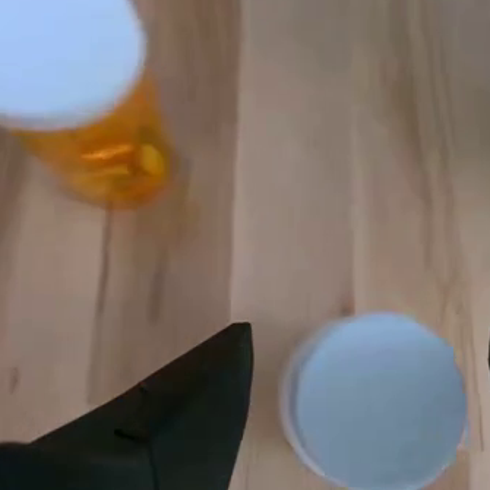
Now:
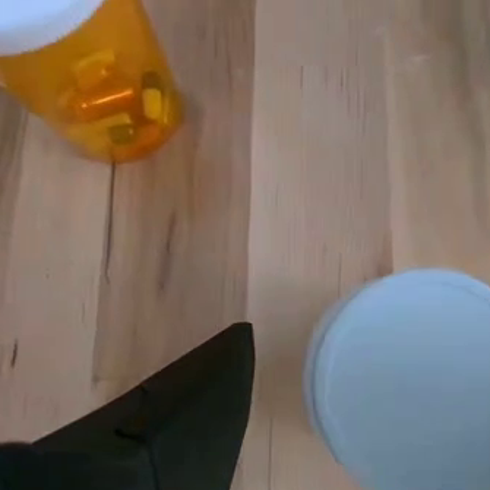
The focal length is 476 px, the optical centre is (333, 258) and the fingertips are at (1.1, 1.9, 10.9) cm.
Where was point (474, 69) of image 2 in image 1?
[424, 134]
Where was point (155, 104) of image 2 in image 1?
[151, 158]
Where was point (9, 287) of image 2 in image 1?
[10, 318]
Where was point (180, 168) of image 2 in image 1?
[169, 213]
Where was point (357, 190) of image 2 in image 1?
[325, 236]
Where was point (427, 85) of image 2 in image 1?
[386, 149]
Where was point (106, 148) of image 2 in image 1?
[103, 194]
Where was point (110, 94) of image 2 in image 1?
[111, 147]
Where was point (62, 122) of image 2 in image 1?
[64, 169]
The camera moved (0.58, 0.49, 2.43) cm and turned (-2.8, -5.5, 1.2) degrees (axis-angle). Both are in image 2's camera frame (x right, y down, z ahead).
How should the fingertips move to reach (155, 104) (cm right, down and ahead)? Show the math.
In image 1: (151, 158)
Lens distortion: small
With the camera's turn undone = (151, 158) rotated by (2.8, 5.5, -1.2) degrees = (198, 140)
Parallax in x = 198 - 155 = 43 px
Pixels from centre = 198 - 333 = -135 px
Depth = (focal length * move right - pixels from centre * move ahead) / parallax = (476 * 0.58 - (-135) * 2.43) / 43 = (276.08 - (-328.05)) / 43 = 604.13 / 43 = 14.0 cm
Right of the camera = (x - centre x) * depth / focal length = (155 - 333) * 14.0 / 476 = -5.2 cm
Down from the camera = (y - centre y) * depth / focal length = (104 - 258) * 14.0 / 476 = -4.5 cm
Offset = (right, down, depth) - fingertips = (-5.2, -4.5, 14.0) - (1.1, 1.9, 10.9) = (-6.3, -6.4, 3.1) cm
Between the fingers? no
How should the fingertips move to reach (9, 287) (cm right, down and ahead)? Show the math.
In image 1: (10, 318)
Lens distortion: small
With the camera's turn undone = (10, 318) rotated by (2.8, 5.5, -1.2) degrees = (75, 298)
Parallax in x = 75 - 9 = 66 px
Pixels from centre = 75 - 333 = -258 px
Depth = (focal length * move right - pixels from centre * move ahead) / parallax = (476 * 0.58 - (-258) * 2.43) / 66 = (276.08 - (-626.94)) / 66 = 903.02 / 66 = 13.7 cm
Right of the camera ~ -9.5 cm
Down from the camera ~ 0.8 cm
Offset = (right, down, depth) - fingertips = (-9.5, 0.8, 13.7) - (1.1, 1.9, 10.9) = (-10.6, -1.1, 2.8) cm
Between the fingers? no
